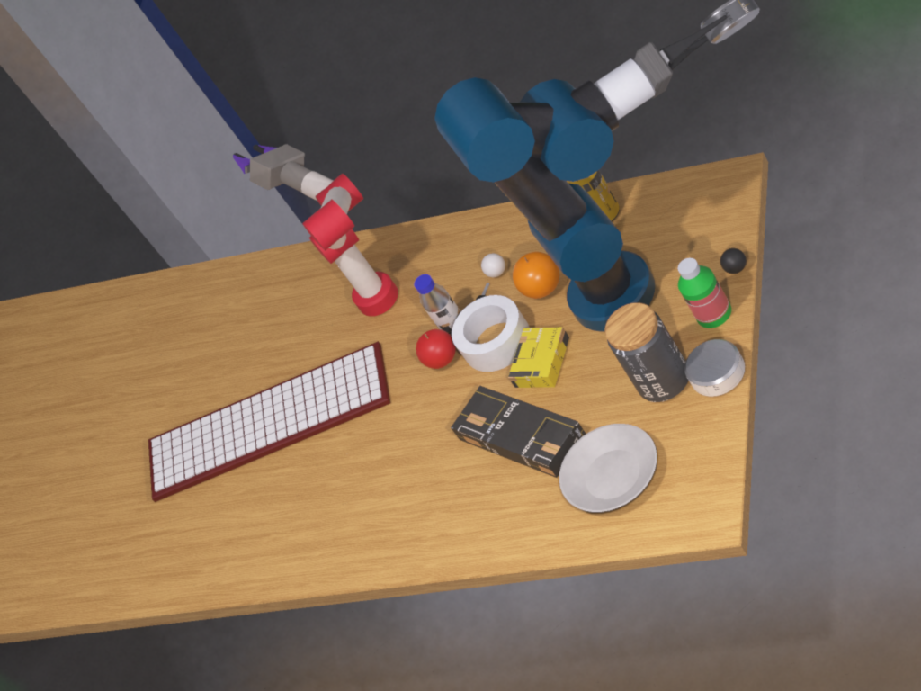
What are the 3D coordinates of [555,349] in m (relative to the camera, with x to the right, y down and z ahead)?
(0.147, 0.006, 3.342)

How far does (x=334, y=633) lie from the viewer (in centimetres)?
419.5

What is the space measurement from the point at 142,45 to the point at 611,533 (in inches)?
65.16

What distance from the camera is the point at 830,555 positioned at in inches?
150.58

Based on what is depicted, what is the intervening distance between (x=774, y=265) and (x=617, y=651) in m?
0.872

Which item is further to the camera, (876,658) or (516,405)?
(876,658)

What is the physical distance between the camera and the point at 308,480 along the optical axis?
343.9 cm

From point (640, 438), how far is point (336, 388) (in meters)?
0.574

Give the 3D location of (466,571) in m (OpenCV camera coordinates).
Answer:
(0.009, 0.334, 3.197)

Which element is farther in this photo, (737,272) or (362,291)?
(362,291)

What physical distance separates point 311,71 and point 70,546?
1974mm

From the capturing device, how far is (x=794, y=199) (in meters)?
4.355

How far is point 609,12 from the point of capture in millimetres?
4926

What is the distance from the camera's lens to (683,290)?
10.576 ft

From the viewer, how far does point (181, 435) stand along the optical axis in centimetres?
360.2

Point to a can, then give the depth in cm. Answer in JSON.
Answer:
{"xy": [733, 20], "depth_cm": 310.7}

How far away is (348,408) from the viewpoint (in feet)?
11.390

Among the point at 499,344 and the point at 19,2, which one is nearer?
the point at 499,344
